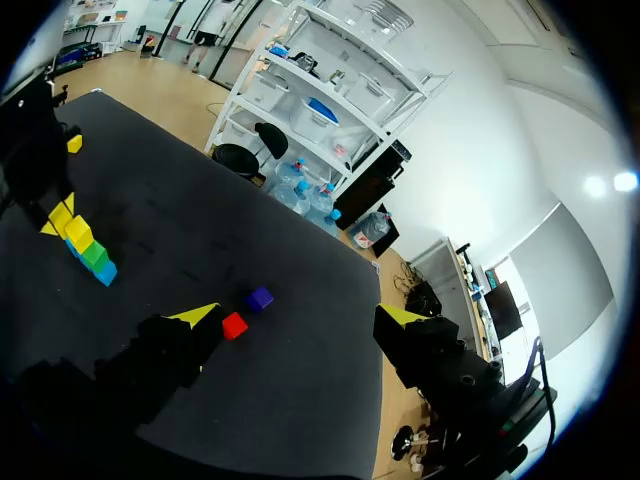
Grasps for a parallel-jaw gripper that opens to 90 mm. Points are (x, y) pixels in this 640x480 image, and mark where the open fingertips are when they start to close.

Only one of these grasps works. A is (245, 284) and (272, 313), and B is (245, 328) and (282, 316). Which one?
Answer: A

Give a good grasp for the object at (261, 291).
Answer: [[245, 290], [266, 312]]

